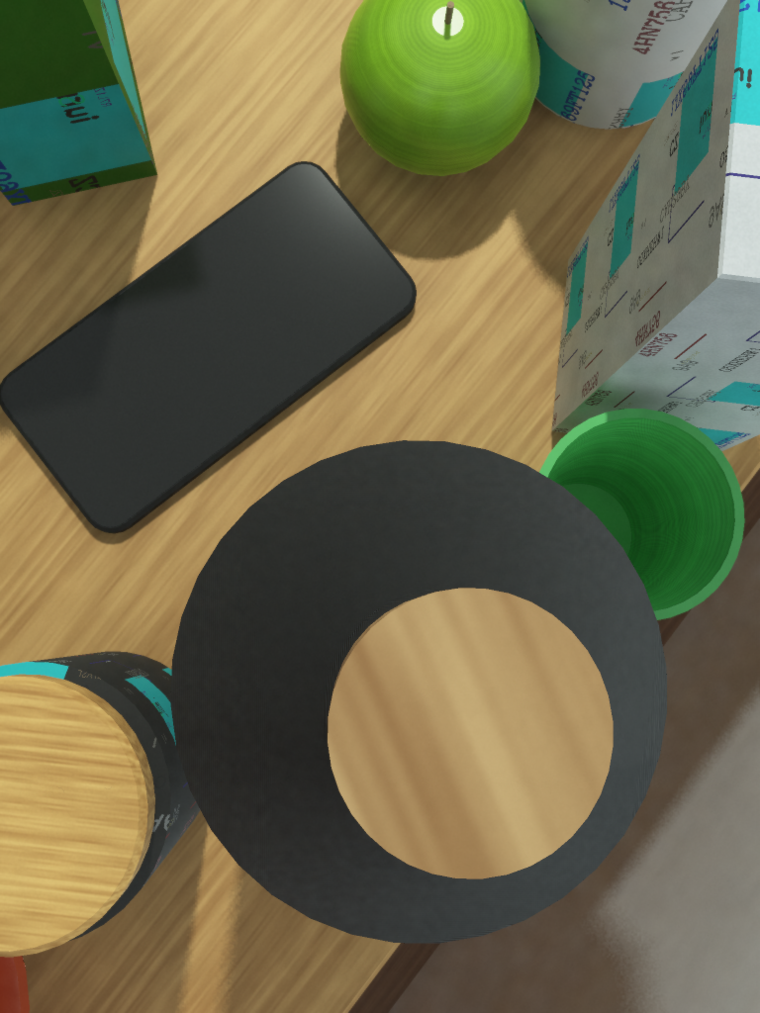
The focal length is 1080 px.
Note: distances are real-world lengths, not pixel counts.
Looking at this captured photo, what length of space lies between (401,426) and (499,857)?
327mm

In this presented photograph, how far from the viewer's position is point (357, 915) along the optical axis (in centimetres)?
17.6

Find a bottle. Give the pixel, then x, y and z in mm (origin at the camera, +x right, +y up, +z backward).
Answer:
(423, 695), at (5, -20, -113)

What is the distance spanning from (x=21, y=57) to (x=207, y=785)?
25.6 centimetres

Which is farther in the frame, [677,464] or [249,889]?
[249,889]

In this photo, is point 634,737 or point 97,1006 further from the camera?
point 97,1006

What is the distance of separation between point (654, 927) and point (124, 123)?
660 millimetres

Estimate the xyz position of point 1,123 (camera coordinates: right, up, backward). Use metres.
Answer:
(-0.130, 0.132, -0.371)

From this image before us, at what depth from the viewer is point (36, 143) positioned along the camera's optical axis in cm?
39.1

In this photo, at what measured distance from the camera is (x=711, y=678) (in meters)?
1.054

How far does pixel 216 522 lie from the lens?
1.397ft

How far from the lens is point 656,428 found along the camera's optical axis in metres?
0.350

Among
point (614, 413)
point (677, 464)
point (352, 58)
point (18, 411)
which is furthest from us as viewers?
point (18, 411)

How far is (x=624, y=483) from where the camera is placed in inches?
16.09

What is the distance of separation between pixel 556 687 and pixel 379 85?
1.052 ft

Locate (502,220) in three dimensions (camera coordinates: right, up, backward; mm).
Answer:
(50, 117, -442)

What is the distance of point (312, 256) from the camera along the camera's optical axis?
0.430m

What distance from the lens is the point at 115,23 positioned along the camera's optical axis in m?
0.406
